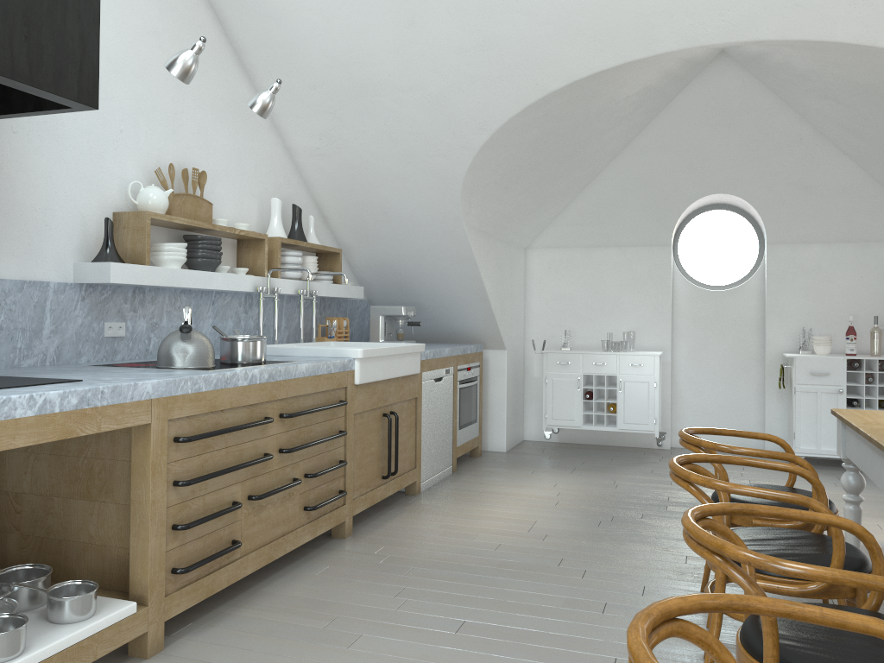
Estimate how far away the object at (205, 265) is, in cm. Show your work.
Edges: (185, 262), (219, 265)
True size ≈ 19.0 cm
Size in the image = √((219 - 185)² + (265 - 262)²) = 34 px
Focal length ≈ 770 px
Depth = focal length × true size / size in the image = 770 × 19.0 / 34 = 430.3 cm
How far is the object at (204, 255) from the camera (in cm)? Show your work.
Edges: (187, 253), (222, 255)
True size ≈ 19.6 cm
Size in the image = √((222 - 187)² + (255 - 253)²) = 35 px
Depth = focal length × true size / size in the image = 770 × 19.6 / 35 = 431.2 cm
